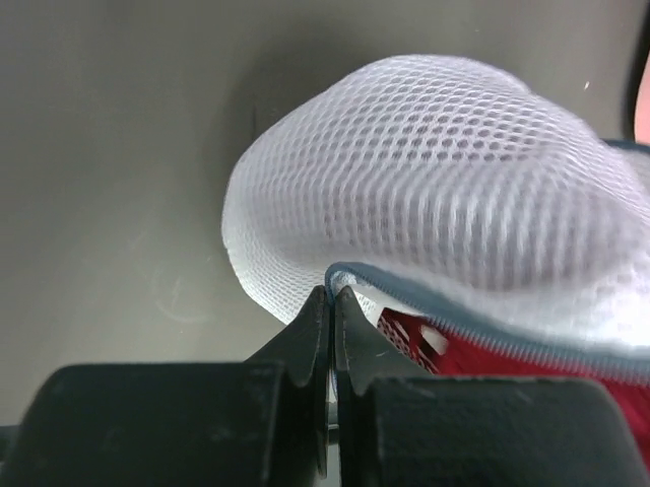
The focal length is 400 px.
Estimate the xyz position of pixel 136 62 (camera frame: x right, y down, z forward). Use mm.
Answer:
(-74, -70, 151)

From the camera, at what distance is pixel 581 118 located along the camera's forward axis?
1.077 feet

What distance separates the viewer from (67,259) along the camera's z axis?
16.5 cm

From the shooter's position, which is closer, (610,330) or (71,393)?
(71,393)

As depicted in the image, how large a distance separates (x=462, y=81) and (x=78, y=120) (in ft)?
0.456

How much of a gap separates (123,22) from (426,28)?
0.492 ft

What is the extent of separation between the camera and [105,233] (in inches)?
6.64

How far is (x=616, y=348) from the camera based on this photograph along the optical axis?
0.304 ft

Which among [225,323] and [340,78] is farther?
[225,323]

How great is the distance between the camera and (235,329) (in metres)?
0.225

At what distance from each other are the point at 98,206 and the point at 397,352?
0.463ft

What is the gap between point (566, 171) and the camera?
0.335 ft

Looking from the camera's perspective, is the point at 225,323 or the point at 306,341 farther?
the point at 225,323

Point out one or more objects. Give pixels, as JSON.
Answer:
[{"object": "blue-grey zipper band", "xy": [457, 318]}]

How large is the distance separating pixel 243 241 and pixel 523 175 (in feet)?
0.338

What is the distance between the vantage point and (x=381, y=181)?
0.382 ft

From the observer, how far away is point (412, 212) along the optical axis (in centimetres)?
11.0

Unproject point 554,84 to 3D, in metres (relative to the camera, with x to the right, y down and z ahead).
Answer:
(0.166, -0.119, 0.292)
